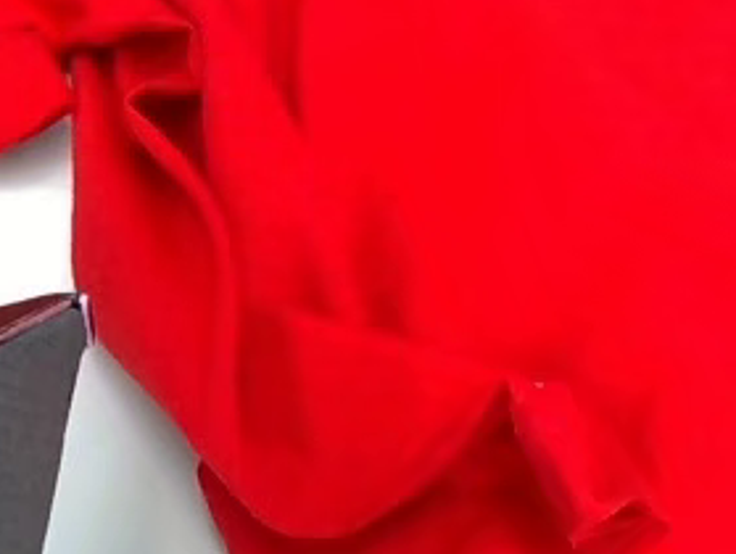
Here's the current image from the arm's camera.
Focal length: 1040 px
**Find the distance between the point at (109, 257) and the camera. Give it in centimetres. A rough figure will do.**
19 cm

**Find the distance between the point at (77, 312) and the camera. Give it in centimetres. A rough figure will do.**
10 cm

**Find the distance between the point at (101, 225) and the camera. Give it in centimetres. A rough figure will do.**
20 cm

**Find the distance between the point at (286, 325) and the camera. Give it in centimetres. A rough figure will do.**
18 cm

**Find the distance between the point at (449, 9) and the camera. Give it in centimetres. A rough figure will do.**
24 cm

**Find the distance between the point at (658, 265) and the camera. Give it in centimetres. A rough figure will do.**
20 cm

**If I'm looking through this camera, how far away is the point at (280, 360) (centimetres)? A rough figure will do.**
18 cm

